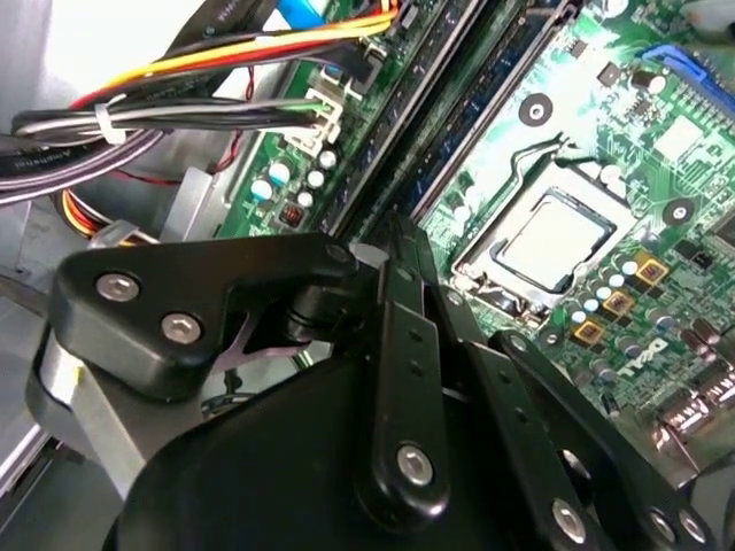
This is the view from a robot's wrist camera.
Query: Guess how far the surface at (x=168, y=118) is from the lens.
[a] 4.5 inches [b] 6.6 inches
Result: [a] 4.5 inches
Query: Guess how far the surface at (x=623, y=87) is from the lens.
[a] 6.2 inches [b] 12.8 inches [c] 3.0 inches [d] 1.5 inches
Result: [a] 6.2 inches
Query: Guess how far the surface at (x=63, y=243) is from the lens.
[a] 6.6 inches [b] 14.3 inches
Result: [a] 6.6 inches
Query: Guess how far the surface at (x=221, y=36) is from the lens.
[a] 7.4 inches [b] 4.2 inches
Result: [b] 4.2 inches
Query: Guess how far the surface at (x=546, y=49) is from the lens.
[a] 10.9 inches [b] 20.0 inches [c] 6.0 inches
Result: [c] 6.0 inches
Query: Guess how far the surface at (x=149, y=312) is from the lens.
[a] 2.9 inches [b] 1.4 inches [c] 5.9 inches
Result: [a] 2.9 inches
